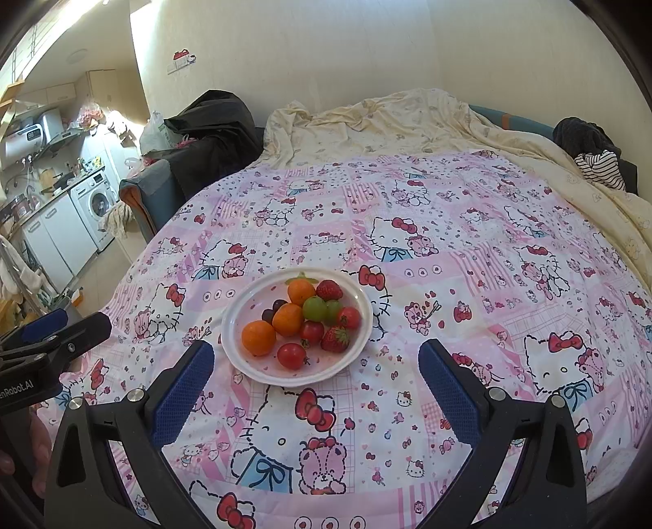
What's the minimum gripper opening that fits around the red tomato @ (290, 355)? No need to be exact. about 3 cm
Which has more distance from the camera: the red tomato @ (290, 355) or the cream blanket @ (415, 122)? the cream blanket
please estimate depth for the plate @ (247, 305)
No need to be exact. about 36 cm
